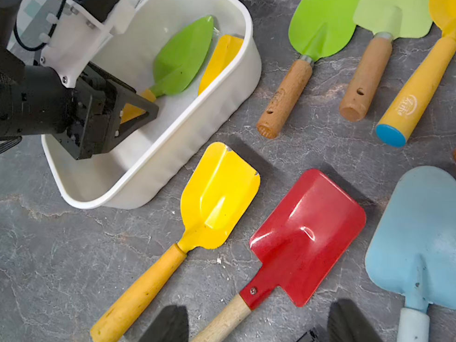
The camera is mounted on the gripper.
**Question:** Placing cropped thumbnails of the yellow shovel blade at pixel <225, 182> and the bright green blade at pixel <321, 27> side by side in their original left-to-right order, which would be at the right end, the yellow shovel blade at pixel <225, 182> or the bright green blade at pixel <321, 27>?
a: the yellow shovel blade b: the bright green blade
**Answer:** b

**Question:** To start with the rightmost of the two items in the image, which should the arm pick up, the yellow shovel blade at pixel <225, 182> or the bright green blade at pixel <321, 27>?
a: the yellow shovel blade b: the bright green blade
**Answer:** b

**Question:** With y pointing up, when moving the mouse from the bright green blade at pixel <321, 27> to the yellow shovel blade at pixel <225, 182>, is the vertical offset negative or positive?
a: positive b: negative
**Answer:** b

